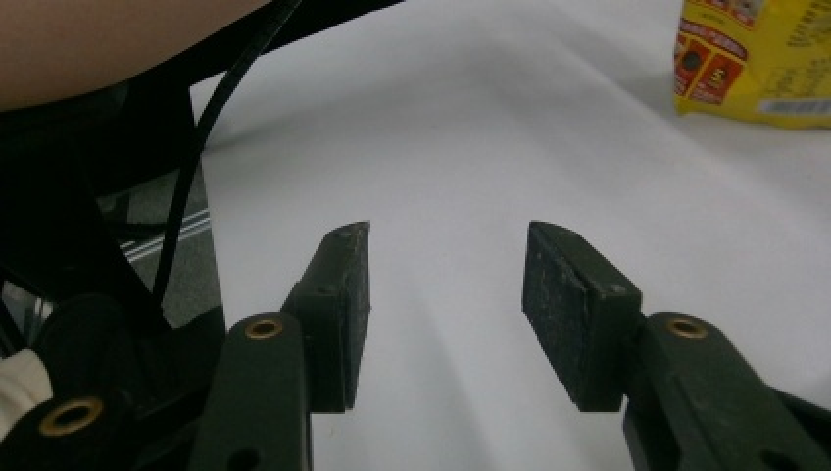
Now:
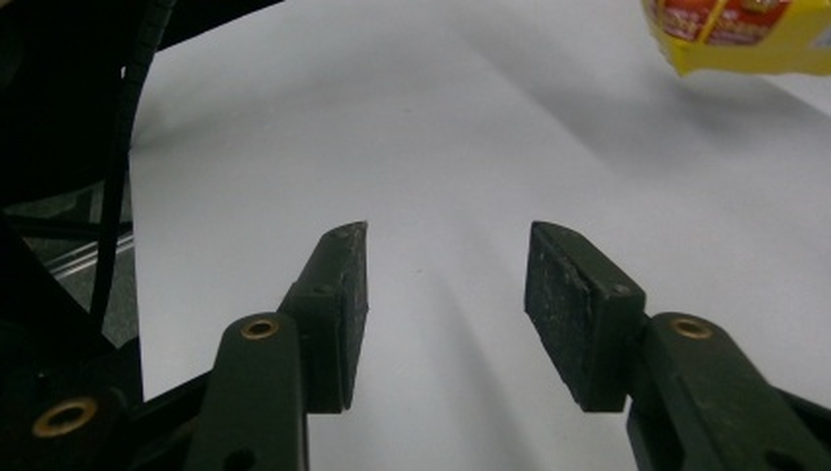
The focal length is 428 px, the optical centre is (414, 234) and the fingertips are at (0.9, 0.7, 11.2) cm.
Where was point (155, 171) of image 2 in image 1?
[222, 170]
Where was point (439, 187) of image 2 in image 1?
[453, 191]
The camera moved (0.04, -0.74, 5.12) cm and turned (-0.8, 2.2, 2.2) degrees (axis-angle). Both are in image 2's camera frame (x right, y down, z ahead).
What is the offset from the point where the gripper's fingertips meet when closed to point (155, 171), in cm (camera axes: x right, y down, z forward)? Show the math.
In image 1: (222, 170)
Lens distortion: small
Without the rotation = (222, 170) rotated by (0.8, -2.2, -2.2) degrees = (199, 171)
Disparity in x = 199 - 155 = 44 px
Pixels from centre = 199 - 414 = -215 px
Depth = (focal length * move right - pixels from centre * move ahead) / disparity = (428 * 0.04 - (-215) * 5.12) / 44 = (17.12 - (-1100.8)) / 44 = 1117.92 / 44 = 25.4 cm
Right of the camera ~ -15.5 cm
Down from the camera ~ -3.8 cm
Offset = (right, down, depth) - fingertips = (-15.5, -3.8, 25.4) - (0.9, 0.7, 11.2) = (-16.4, -4.5, 14.2) cm
Between the fingers? no
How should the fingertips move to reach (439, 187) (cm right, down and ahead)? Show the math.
In image 1: (453, 191)
Lens distortion: small
Without the rotation = (453, 191) rotated by (0.8, -2.2, -2.2) degrees = (435, 184)
Disparity in x = 435 - 439 = -4 px, too small to triangulate
Depth by eye ~ 20.2 cm
Right of the camera = (x - centre x) * depth / focal length = (439 - 414) * 20.2 / 428 = 1.2 cm
Down from the camera = (y - centre y) * depth / focal length = (187 - 234) * 20.2 / 428 = -2.2 cm
Offset = (right, down, depth) - fingertips = (1.2, -2.2, 20.2) - (0.9, 0.7, 11.2) = (0.3, -2.9, 9.0) cm
Between the fingers? no
